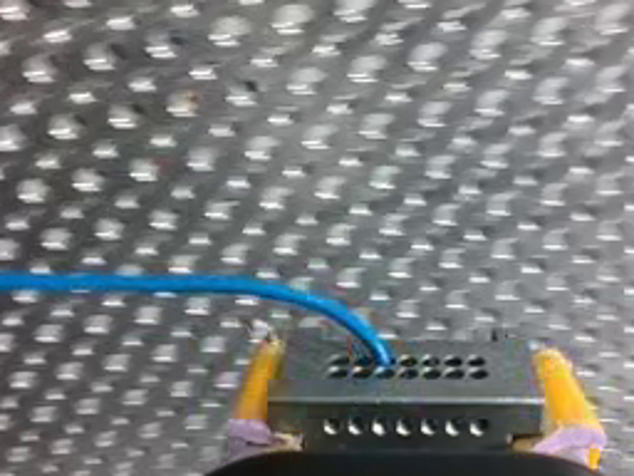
1. How far back from the lens is point (496, 469) (cm)? Digits only.
8.5
2. How far into the scene is point (590, 1), counting from the camera (cm)? Digits only.
22.9
3. What distance separates point (206, 152) from the camera (cm)? Digits only.
26.3
4. quick q: point (330, 189) farther from cam than point (481, 402)? Write 1 for yes and 0 for no.
1
5. What's the z-distance of point (347, 402) from the camera (cm)? Digits only.
11.8
6. In this picture, how far from the camera is point (548, 360) (cm)? Digits only.
13.3
7. What distance is there between point (330, 189) and point (496, 469) (cm)? Digits only.
18.9
